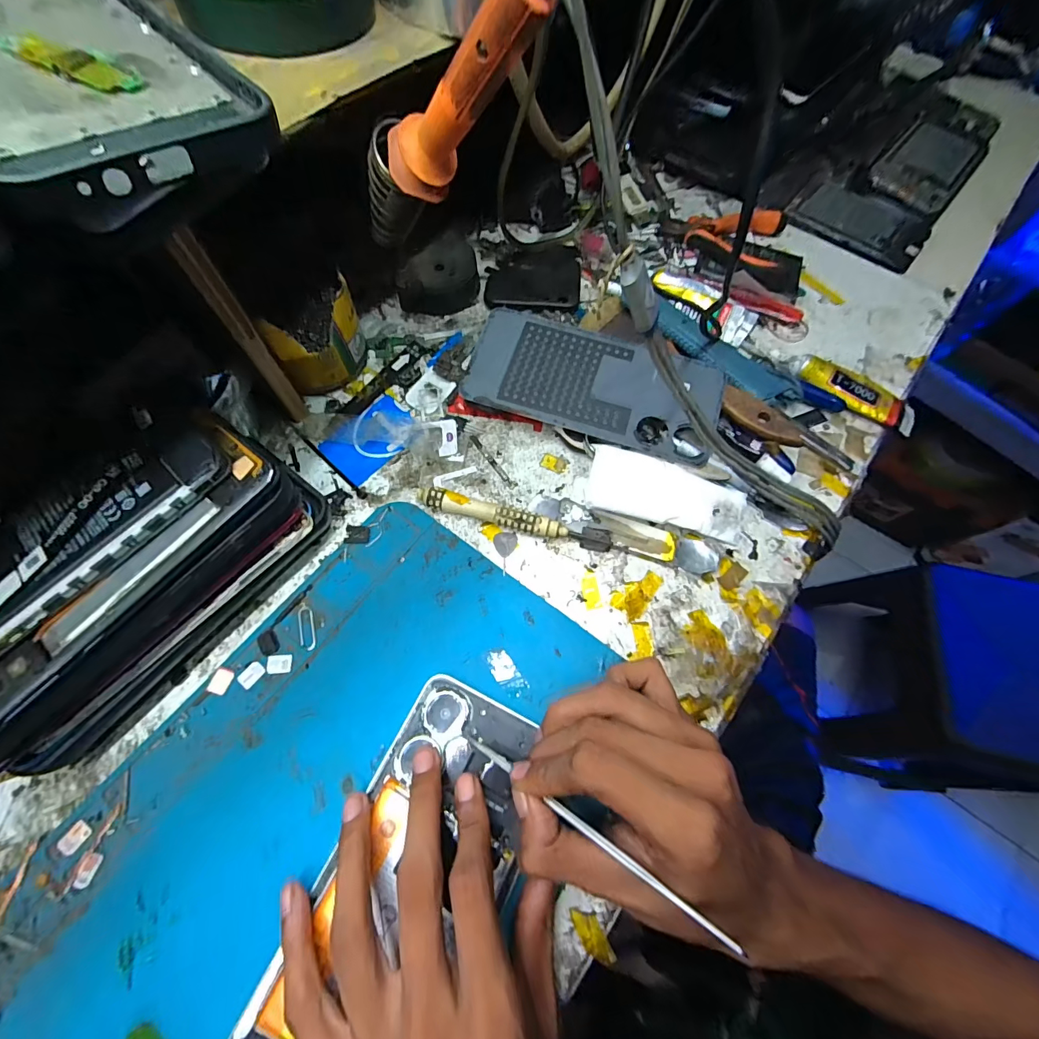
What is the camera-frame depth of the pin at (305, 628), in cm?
24.4
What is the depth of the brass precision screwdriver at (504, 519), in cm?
26.7
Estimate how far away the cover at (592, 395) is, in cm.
28.9
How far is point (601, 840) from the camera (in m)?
0.179
